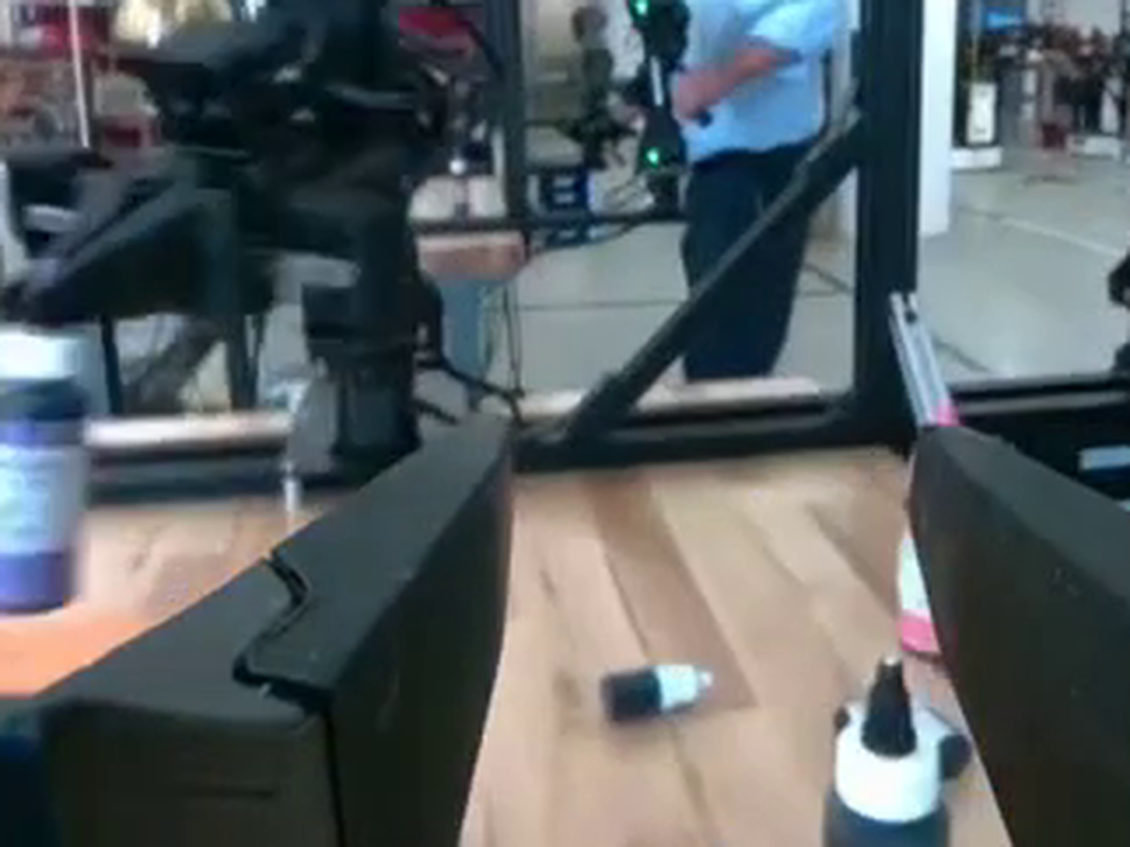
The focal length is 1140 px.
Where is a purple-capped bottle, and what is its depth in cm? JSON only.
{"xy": [29, 467], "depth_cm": 36.6}
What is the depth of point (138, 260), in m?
0.415
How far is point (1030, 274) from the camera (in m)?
4.004
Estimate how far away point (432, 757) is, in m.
0.076
